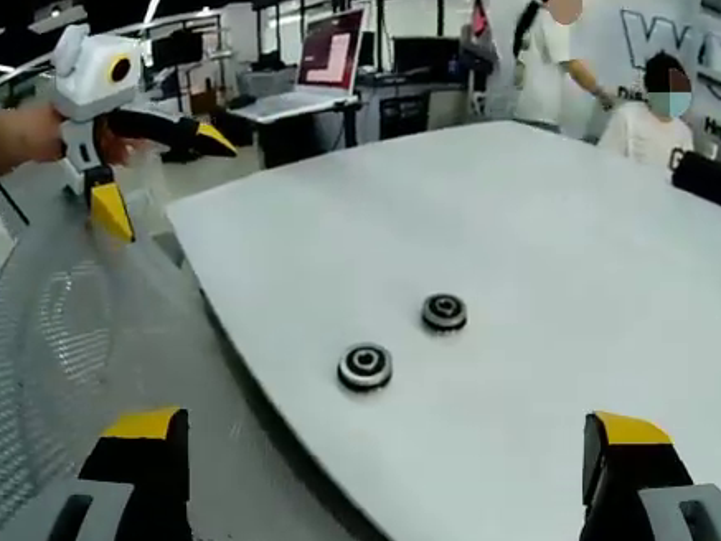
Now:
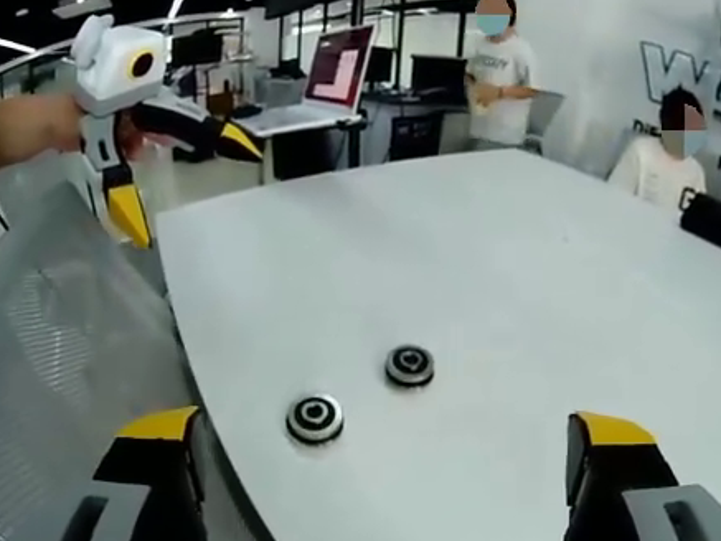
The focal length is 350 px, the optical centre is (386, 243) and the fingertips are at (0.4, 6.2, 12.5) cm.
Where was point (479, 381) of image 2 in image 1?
[507, 325]
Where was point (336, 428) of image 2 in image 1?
[387, 374]
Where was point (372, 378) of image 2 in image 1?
[409, 326]
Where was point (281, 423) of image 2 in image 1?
[332, 373]
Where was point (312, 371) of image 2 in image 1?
[352, 325]
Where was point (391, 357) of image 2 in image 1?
[427, 304]
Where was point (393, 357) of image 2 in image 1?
[429, 304]
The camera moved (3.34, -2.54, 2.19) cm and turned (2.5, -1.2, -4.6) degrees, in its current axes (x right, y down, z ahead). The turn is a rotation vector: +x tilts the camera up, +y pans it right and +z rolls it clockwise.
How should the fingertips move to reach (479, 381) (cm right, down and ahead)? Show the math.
In image 1: (507, 325)
Lens distortion: too large to triangulate
Estimated depth ≈ 29.5 cm
Right of the camera ≈ 8.5 cm
Down from the camera ≈ 12.7 cm
From the fingertips = (right, down, depth) − fingertips = (8.5, 12.7, 29.5) − (0.4, 6.2, 12.5) = (8.1, 6.5, 17.0) cm
Would closing now pinch that exact spot? no
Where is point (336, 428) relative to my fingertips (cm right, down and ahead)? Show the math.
In image 1: (387, 374)
Lens distortion: too large to triangulate
Estimated depth ≈ 22.8 cm
Right of the camera ≈ -3.6 cm
Down from the camera ≈ 13.5 cm
From the fingertips = (right, down, depth) − fingertips = (-3.6, 13.5, 22.8) − (0.4, 6.2, 12.5) = (-4.0, 7.3, 10.3) cm
Would closing now pinch that exact spot? no
